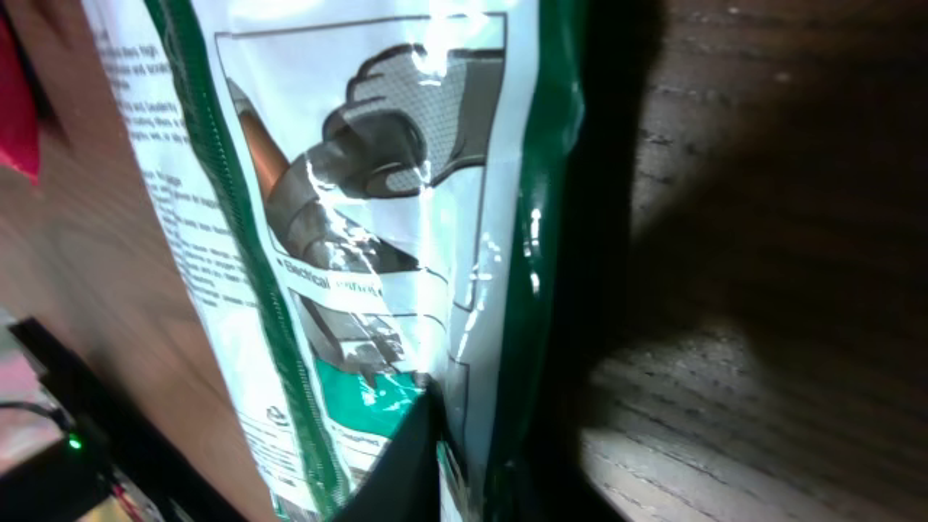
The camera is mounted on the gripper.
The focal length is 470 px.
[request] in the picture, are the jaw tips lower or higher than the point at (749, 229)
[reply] lower
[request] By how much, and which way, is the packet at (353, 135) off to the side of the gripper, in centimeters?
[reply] left by 1.7
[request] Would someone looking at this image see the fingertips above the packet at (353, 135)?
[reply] no
